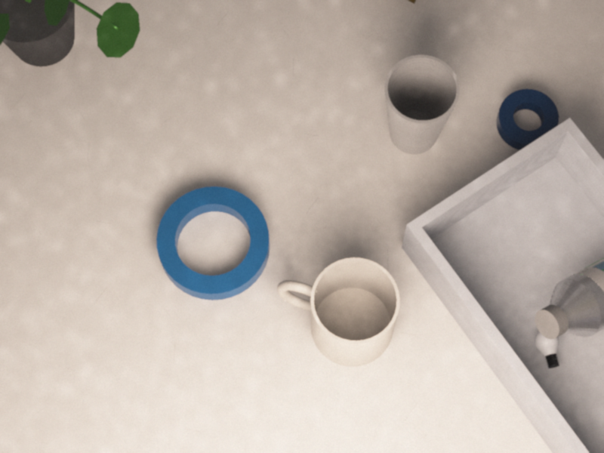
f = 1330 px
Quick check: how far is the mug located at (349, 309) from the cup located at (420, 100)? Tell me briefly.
roughly 0.23 m
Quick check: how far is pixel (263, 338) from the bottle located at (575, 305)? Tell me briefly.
roughly 0.31 m
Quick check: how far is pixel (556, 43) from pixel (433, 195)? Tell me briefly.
roughly 0.22 m
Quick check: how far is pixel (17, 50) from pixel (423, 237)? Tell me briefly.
roughly 0.46 m
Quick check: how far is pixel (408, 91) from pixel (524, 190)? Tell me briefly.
roughly 0.16 m
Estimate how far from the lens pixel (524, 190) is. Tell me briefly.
Around 1.38 m.
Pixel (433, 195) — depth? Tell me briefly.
1.39 m from the camera.
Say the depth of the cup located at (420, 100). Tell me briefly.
1.39 m from the camera.
